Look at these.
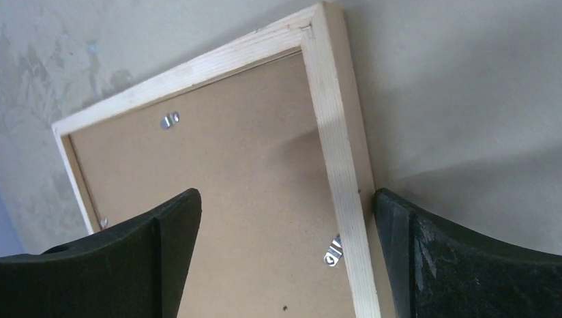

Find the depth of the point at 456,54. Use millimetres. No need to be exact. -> 117 millimeters
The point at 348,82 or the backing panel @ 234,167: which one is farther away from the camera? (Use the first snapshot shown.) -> the backing panel @ 234,167
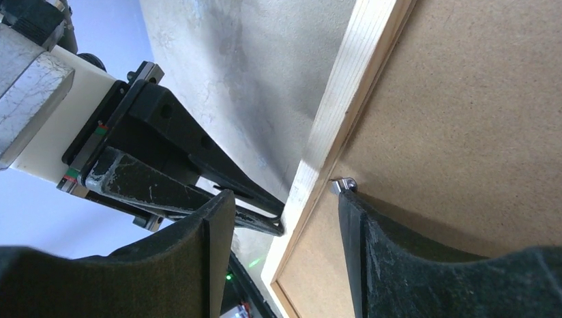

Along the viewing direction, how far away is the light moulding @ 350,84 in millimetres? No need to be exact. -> 113 millimeters
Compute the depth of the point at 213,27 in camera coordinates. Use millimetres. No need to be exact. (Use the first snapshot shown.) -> 186 millimeters
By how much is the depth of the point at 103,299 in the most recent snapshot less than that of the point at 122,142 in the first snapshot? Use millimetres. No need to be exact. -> 221 millimeters
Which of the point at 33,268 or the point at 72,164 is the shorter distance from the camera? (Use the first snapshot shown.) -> the point at 33,268
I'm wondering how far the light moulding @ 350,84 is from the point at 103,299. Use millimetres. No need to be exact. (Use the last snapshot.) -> 100 millimeters
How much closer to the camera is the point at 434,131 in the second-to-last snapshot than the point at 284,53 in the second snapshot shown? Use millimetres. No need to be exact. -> 41 millimeters
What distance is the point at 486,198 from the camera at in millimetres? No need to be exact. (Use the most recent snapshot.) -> 92 millimeters
